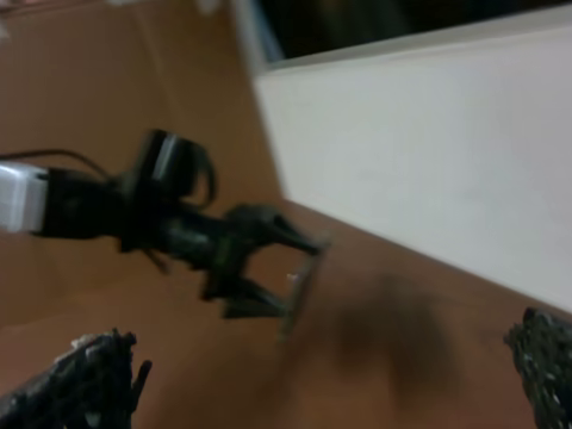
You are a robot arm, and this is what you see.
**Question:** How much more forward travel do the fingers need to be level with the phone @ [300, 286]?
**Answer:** 25.2 centimetres

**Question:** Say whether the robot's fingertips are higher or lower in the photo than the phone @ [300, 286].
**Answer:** lower

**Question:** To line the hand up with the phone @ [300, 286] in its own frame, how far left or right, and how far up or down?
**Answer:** left 1.0 centimetres and down 15.8 centimetres

